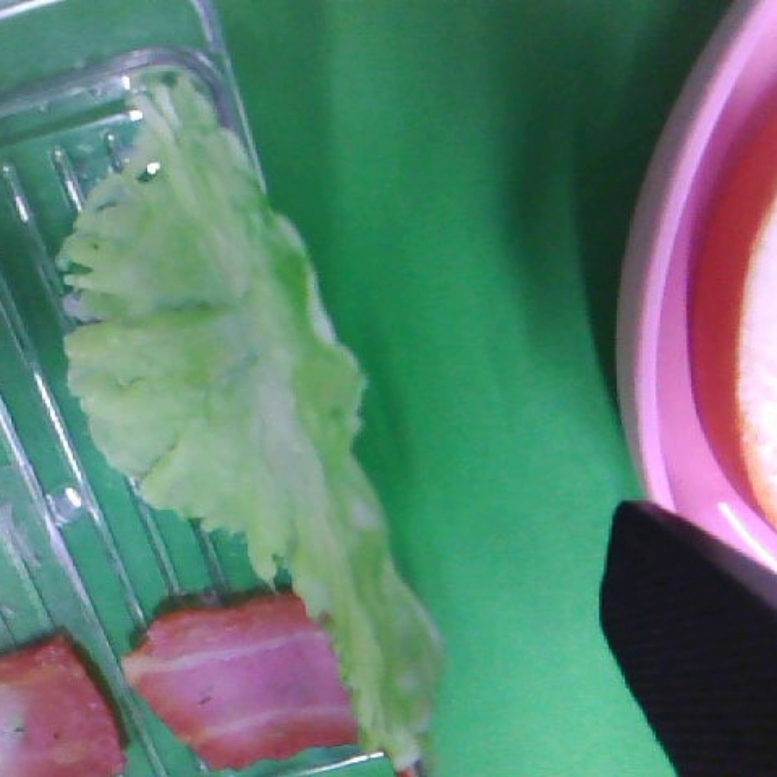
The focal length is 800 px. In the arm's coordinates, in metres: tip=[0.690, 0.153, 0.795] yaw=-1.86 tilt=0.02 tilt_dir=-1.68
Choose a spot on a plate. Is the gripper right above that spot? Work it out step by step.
Plate: at (693, 484)
Spot straight below the gripper: (278, 437)
Offset right in the image ~ 0.089 m
Offset up in the image ~ -0.012 m
Image right, in the arm's axes = (cos(yaw), sin(yaw)) = (cos(-1.86), sin(-1.86)) = (-0.285, -0.958)
Image up, in the arm's axes = (-sin(yaw), cos(yaw)) = (0.958, -0.285)
Move = offset right * image right + offset up * image up = 0.089 * (-0.285, -0.958) + (-0.012) * (0.958, -0.285) = (-0.037, -0.082) m
Target = tip + move = (0.690, 0.153) + (-0.037, -0.082) = (0.653, 0.071) m
Length of the move = sqrt((-0.037)**2 + (-0.082)**2) = 0.090 m
Lined up (within 0.02 m)? 0.090 >= 0.02, so no
